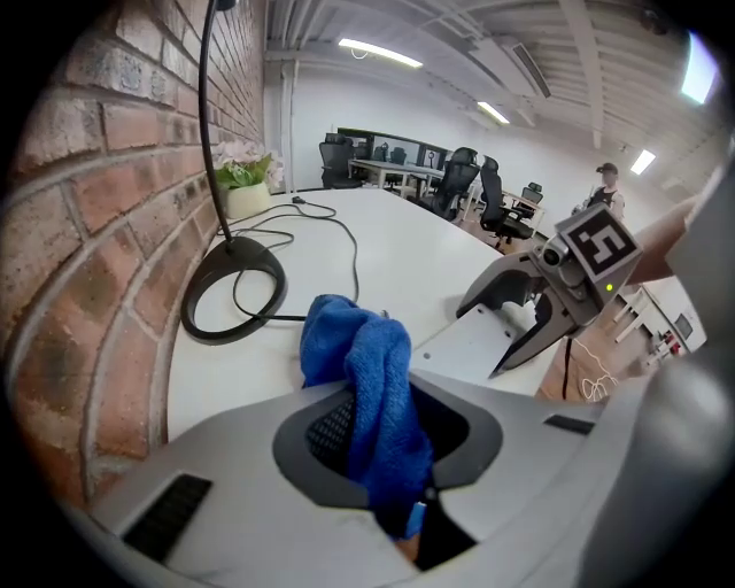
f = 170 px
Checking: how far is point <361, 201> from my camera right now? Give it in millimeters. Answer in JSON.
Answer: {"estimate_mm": 526}
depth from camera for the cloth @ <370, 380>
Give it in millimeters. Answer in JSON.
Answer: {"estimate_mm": 82}
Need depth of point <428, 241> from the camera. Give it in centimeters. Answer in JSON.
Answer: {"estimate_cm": 35.5}
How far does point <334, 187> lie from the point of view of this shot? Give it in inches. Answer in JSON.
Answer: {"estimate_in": 89.8}
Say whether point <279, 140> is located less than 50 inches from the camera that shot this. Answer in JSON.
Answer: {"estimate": false}
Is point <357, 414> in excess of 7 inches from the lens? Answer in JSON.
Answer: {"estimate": false}
